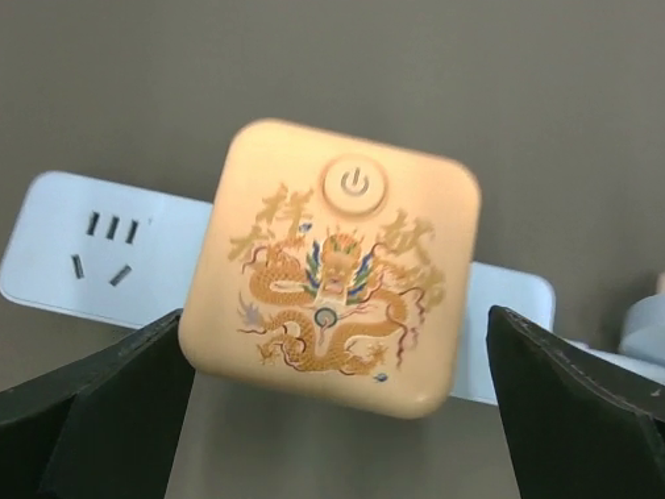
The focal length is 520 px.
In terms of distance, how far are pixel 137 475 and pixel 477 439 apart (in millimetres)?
118

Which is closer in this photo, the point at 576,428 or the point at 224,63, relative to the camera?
the point at 576,428

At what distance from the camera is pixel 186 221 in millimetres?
165

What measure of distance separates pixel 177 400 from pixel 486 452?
0.110 metres

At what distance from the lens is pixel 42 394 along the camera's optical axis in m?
0.086

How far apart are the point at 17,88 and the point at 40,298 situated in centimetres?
9.6

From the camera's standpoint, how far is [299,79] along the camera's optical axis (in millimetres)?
210

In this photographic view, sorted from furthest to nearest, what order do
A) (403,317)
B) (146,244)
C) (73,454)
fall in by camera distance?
(146,244) → (403,317) → (73,454)

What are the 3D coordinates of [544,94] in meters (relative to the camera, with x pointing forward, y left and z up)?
(0.215, -0.089, 0.065)

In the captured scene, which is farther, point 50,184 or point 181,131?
point 181,131

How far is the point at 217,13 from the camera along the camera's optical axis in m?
0.215

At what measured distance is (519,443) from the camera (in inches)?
4.73

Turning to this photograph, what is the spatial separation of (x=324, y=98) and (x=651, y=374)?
6.12 inches

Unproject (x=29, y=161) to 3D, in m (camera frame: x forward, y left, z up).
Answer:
(0.195, 0.115, 0.033)

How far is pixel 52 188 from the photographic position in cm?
16.5

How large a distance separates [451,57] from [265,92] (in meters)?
0.079

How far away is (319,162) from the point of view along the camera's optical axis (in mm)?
111

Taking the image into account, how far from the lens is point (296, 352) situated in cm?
10.3

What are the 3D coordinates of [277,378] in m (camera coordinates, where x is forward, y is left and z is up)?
(0.103, 0.011, -0.026)

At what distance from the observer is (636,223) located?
0.667 ft

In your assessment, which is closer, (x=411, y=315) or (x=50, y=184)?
(x=411, y=315)

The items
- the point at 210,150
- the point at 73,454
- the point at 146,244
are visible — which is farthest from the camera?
the point at 210,150

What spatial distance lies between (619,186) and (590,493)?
0.516ft
